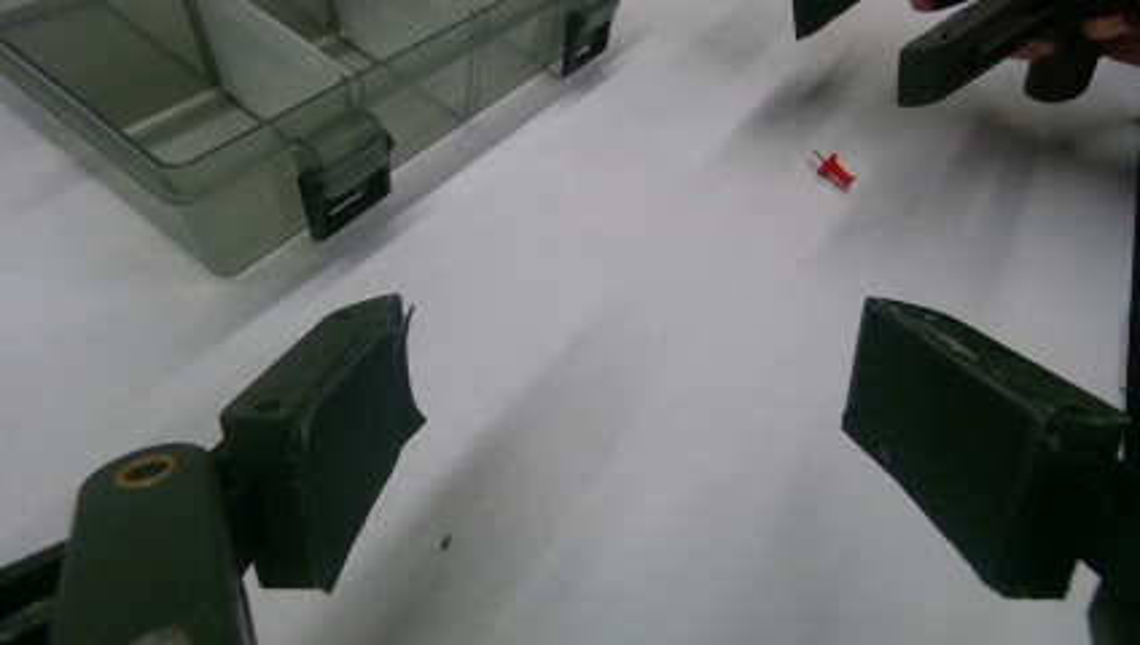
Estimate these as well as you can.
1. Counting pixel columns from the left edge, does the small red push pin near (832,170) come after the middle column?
Yes
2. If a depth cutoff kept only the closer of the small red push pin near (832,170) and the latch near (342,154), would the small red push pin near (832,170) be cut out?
Yes
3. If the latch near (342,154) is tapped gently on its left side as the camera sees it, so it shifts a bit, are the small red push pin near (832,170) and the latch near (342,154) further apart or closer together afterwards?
Closer together
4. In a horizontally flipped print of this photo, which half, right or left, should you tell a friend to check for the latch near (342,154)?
Right
